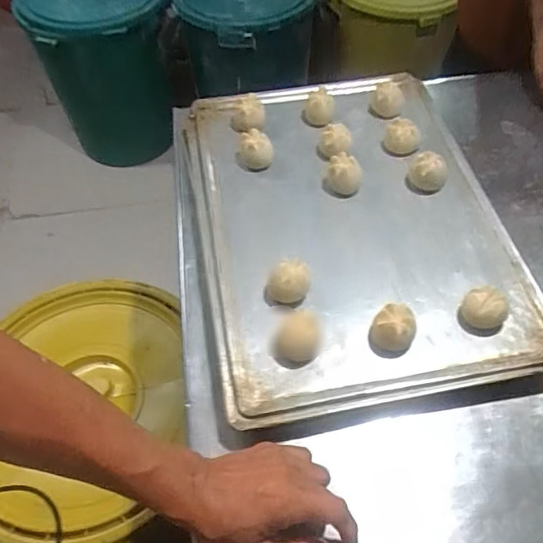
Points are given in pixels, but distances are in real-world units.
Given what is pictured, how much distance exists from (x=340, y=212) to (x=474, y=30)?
0.636 meters

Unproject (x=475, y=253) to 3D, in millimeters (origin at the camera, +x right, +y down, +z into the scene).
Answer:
(226, -20, 562)

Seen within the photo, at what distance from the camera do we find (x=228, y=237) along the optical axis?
1.945 ft

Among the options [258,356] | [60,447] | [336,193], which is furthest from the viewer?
[336,193]

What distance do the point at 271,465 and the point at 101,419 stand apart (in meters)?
0.143

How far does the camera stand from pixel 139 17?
1554 mm

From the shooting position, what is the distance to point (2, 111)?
2075 millimetres

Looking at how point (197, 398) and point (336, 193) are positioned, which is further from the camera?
point (336, 193)

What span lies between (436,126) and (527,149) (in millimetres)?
127

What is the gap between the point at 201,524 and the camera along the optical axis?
1.279 feet

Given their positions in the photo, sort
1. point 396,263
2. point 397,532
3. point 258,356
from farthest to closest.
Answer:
1. point 396,263
2. point 258,356
3. point 397,532

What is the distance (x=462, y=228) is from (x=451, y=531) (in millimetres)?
315

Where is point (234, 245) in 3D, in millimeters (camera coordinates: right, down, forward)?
(-43, -30, 588)

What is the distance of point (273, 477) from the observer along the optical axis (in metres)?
0.407

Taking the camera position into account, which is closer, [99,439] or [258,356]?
[99,439]

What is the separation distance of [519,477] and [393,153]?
40.0 cm

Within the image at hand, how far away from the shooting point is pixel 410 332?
0.484m

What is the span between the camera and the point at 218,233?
597 millimetres

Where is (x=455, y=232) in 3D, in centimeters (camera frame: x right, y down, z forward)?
(21.0, -4.5, 57.8)

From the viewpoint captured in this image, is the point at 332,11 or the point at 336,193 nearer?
the point at 336,193

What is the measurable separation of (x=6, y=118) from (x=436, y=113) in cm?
192.1

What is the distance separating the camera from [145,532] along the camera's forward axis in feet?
3.762

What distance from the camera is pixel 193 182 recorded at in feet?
2.221
